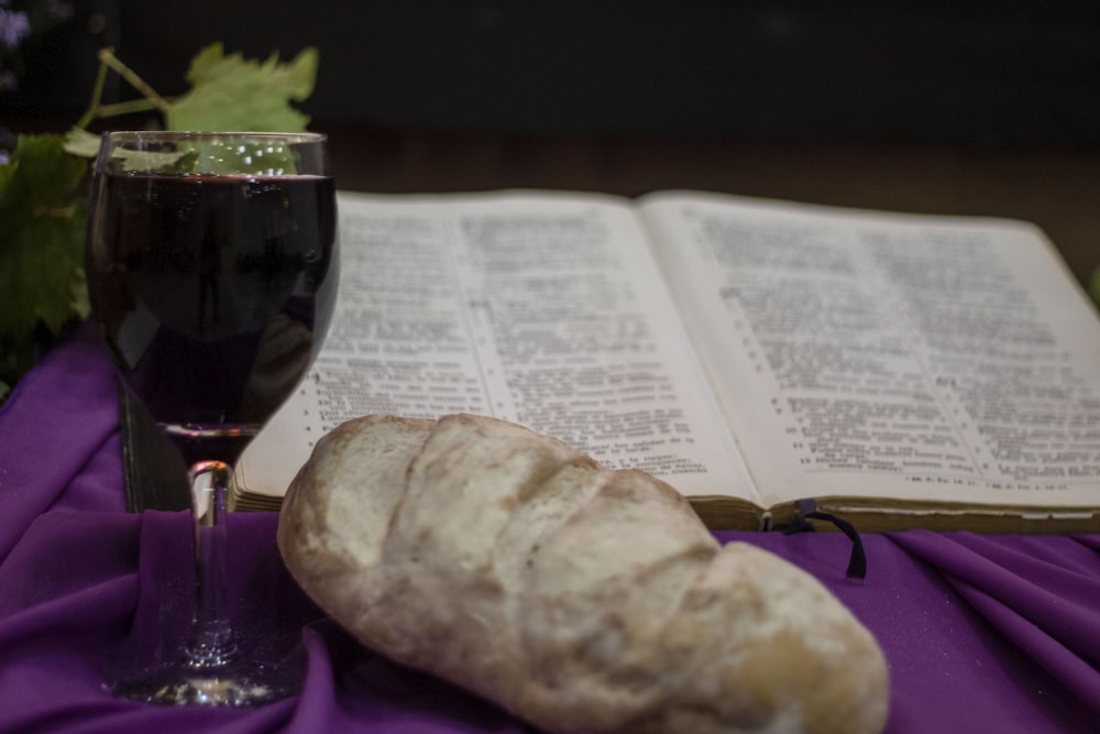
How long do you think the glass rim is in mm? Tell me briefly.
I'd say 63 mm.
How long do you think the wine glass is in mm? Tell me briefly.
I'd say 160 mm.
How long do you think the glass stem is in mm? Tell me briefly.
I'd say 61 mm.
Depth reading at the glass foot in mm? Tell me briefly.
492 mm, roughly.
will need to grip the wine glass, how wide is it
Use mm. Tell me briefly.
62 mm, roughly.
